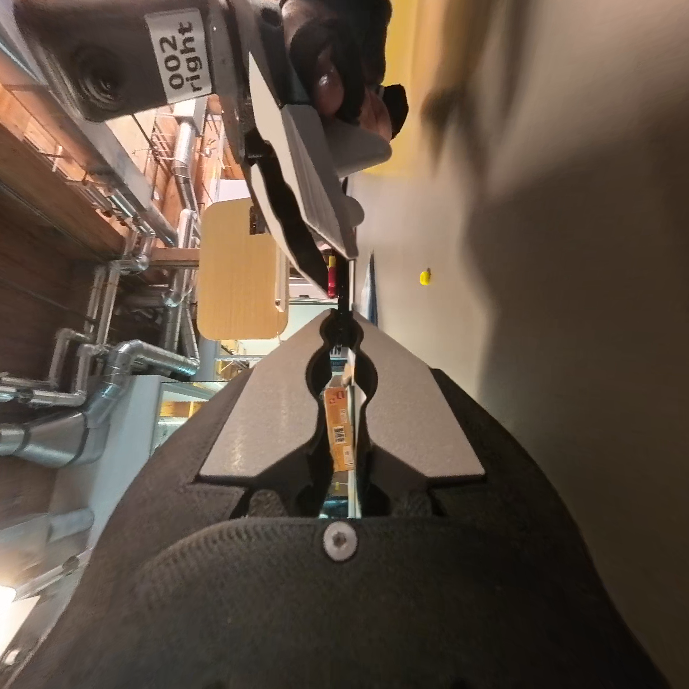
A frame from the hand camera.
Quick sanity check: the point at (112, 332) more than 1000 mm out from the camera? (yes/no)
Yes
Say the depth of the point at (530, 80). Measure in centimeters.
Around 9 cm
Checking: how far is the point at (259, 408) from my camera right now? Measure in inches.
Around 3 in
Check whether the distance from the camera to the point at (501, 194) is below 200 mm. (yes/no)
Yes
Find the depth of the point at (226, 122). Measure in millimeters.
Around 186 mm
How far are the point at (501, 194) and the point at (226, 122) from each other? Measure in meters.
Around 0.18 m
